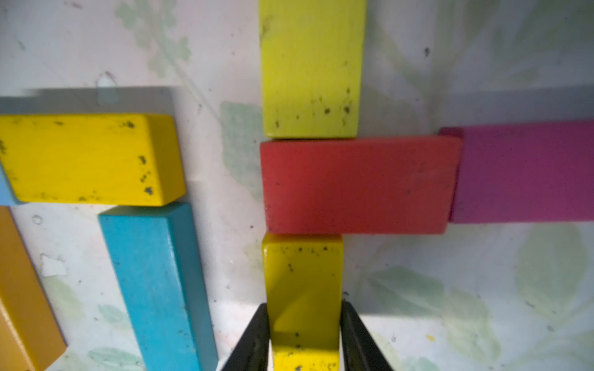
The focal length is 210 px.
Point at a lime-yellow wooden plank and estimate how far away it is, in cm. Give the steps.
Position in the image: (312, 32)
Endpoints: (261, 69), (361, 69)
Span in the image = 361 - 261 = 100 px
Physical span ≈ 2.8 cm
Distance from the camera = focal length * physical span / span in the image = 210 * 2.8 / 100 = 5.9 cm
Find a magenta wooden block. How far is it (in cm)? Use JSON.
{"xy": [527, 165], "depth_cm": 6.0}
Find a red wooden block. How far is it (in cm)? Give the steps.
Position in the image: (362, 186)
Endpoints: (263, 184), (454, 184)
Span in the image = 454 - 263 = 191 px
Physical span ≈ 5.9 cm
Distance from the camera = focal length * physical span / span in the image = 210 * 5.9 / 191 = 6.5 cm
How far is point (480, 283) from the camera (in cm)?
8.9
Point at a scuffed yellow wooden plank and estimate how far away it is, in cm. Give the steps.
Position in the image: (75, 159)
Endpoints: (92, 114), (92, 203)
Span in the image = 203 - 114 = 89 px
Physical span ≈ 3.0 cm
Distance from the camera = focal length * physical span / span in the image = 210 * 3.0 / 89 = 7.1 cm
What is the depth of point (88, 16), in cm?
7.2
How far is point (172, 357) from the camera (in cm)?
9.8
